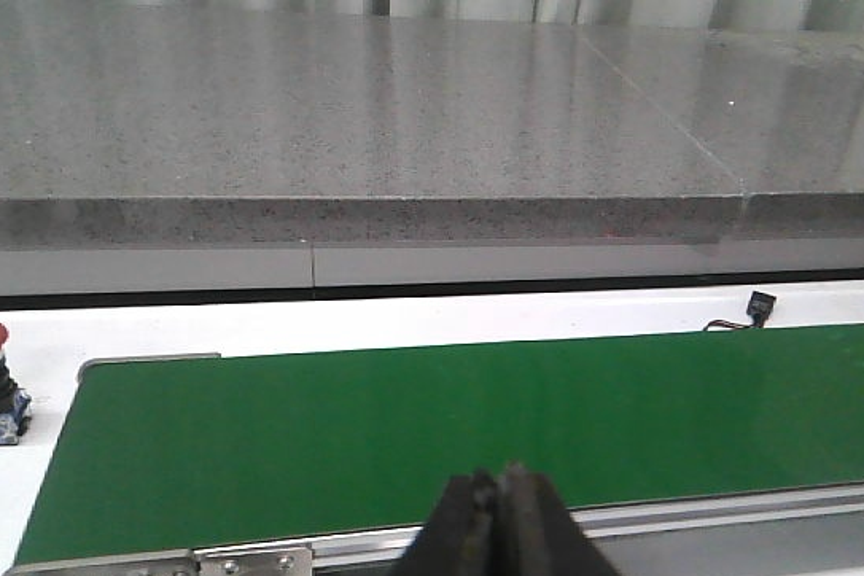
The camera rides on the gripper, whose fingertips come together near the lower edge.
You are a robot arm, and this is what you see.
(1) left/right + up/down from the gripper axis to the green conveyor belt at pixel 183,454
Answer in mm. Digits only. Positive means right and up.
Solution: (-158, -123)
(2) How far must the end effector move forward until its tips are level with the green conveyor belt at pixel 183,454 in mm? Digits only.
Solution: 270
